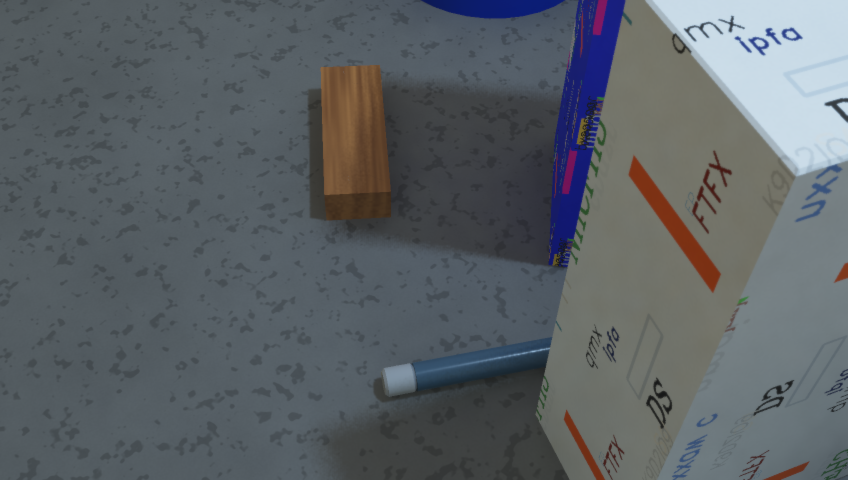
The distance from the camera to pixel (592, 418) minus the distance to pixel (782, 256) comes out to 10 cm.
Taking depth into account, the block at (354, 143) and pixel (773, 26) are 23 cm apart.
The block at (354, 143) has a depth from the camera of 40 cm.
In this image, the depth of pixel (538, 342) is roughly 35 cm.
In this image, the depth of pixel (221, 428) is roughly 34 cm.
In terms of distance to the camera, between pixel (773, 26) and pixel (56, 454) the larger belongs to pixel (56, 454).
Going straight from pixel (592, 418) to pixel (56, 454) covers 18 cm.
